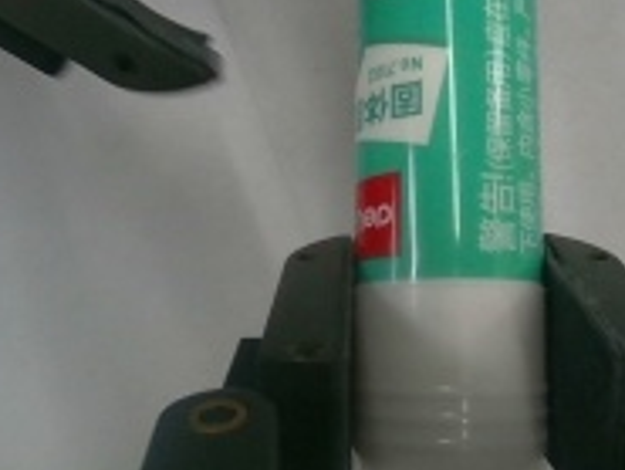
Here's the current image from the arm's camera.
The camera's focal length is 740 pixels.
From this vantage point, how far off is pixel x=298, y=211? 16.3 centimeters
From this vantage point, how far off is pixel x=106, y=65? 9.9 centimeters
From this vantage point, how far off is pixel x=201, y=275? 16.5 centimeters
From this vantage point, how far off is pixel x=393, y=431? 7.4 centimeters
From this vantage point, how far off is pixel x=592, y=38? 15.4 centimeters
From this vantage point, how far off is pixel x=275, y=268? 16.1 centimeters
